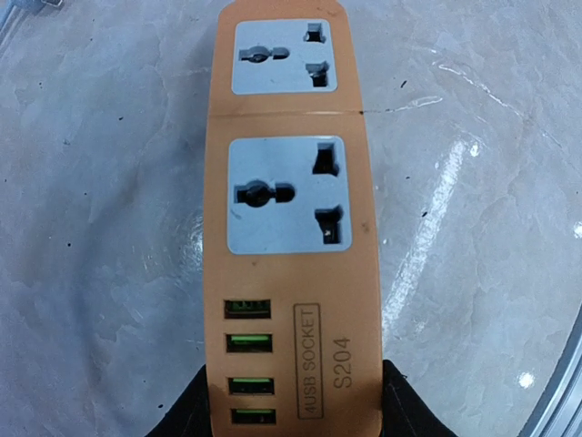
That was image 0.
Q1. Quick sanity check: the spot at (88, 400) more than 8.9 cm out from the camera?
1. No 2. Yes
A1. 2. Yes

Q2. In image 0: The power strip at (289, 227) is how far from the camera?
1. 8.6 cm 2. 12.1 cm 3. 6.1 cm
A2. 1. 8.6 cm

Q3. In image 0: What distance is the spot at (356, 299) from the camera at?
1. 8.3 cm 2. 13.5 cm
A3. 1. 8.3 cm

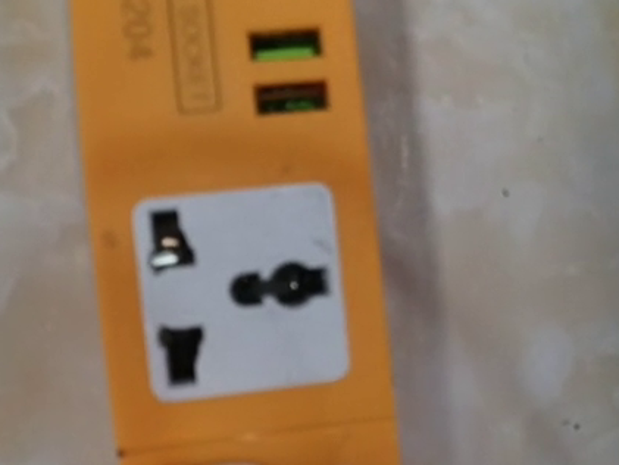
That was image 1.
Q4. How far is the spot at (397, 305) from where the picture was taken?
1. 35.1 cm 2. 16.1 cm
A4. 2. 16.1 cm

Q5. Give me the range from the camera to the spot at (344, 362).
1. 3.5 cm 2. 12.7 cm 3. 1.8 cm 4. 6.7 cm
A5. 2. 12.7 cm

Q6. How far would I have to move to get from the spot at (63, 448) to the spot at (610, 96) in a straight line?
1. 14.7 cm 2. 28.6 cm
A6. 1. 14.7 cm

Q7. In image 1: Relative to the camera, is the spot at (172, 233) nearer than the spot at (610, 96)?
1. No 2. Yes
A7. 2. Yes

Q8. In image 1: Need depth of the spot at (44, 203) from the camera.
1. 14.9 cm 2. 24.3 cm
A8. 1. 14.9 cm

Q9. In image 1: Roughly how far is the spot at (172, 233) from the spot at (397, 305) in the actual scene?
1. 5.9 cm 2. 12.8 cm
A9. 1. 5.9 cm

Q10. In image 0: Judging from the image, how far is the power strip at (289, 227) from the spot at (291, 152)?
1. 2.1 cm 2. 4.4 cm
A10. 1. 2.1 cm

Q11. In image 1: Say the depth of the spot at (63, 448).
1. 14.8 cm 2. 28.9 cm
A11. 1. 14.8 cm

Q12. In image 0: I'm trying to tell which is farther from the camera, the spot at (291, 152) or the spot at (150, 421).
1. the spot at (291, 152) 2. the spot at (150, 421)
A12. 2. the spot at (150, 421)

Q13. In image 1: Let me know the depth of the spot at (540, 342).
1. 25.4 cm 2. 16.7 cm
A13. 2. 16.7 cm

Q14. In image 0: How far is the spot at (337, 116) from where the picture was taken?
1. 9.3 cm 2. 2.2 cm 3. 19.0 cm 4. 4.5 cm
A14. 1. 9.3 cm

